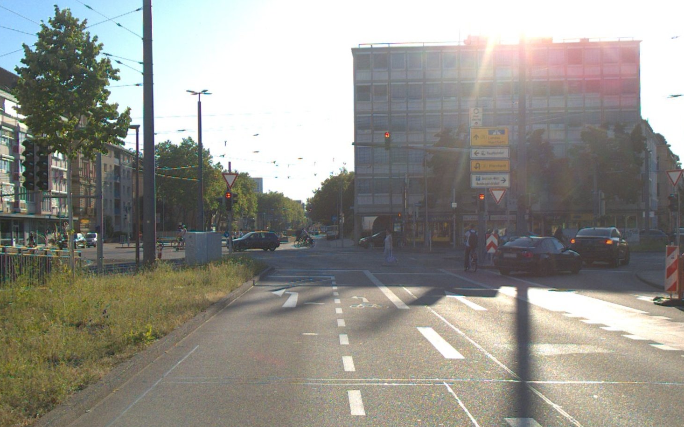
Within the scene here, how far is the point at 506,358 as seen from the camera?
9.20 m

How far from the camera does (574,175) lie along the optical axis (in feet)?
239

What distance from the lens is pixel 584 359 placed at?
30.4 ft

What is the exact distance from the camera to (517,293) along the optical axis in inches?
755

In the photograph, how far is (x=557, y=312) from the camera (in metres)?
14.8

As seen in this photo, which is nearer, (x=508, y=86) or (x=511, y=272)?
(x=511, y=272)

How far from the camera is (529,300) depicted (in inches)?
672

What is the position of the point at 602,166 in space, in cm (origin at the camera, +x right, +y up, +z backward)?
(2653, 455, -7665)

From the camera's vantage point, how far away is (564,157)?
69.9 m

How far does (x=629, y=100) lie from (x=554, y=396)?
248 feet

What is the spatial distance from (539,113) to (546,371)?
237 ft

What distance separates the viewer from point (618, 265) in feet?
106

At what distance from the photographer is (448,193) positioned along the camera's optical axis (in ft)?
241

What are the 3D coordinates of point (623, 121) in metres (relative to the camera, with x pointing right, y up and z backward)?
(28.55, 8.86, -76.47)

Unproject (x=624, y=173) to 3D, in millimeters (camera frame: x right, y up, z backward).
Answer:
(26287, 3527, -70209)

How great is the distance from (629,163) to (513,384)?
66501 millimetres

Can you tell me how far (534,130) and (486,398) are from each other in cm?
6864

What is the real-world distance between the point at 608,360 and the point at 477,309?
592cm

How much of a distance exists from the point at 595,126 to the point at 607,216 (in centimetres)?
1000

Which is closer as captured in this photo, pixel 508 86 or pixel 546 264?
pixel 546 264

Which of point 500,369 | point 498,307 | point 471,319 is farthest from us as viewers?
point 498,307

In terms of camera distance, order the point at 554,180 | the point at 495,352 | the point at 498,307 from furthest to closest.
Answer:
the point at 554,180 > the point at 498,307 > the point at 495,352

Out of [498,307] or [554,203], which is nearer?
[498,307]
